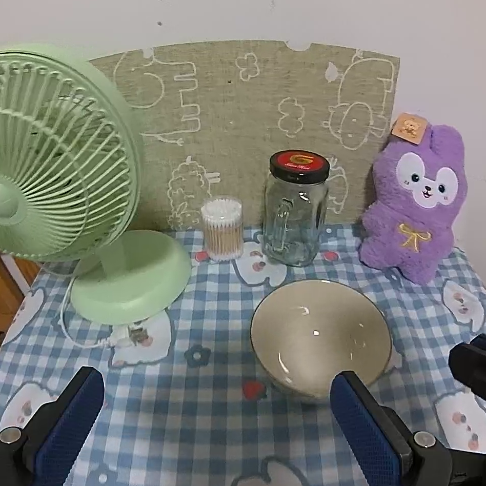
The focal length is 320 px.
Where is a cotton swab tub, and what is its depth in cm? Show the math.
Pixel: (223, 229)
Edge pixels: (221, 197), (223, 259)
Span in pixels = √((223 − 221)² + (259 − 197)²) = 62 px
Real span ≈ 8.4 cm
Depth = focal length × real span / span in pixels = 320 × 8.4 / 62 = 43.4 cm
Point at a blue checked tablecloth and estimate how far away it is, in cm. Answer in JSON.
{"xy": [191, 419], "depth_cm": 28.2}
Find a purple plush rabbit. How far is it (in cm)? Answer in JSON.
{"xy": [414, 202], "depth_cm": 32.6}
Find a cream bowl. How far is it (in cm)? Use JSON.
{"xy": [320, 336], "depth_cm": 30.1}
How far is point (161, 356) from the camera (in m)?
0.33
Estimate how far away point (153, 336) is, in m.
0.35
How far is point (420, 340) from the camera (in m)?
0.32
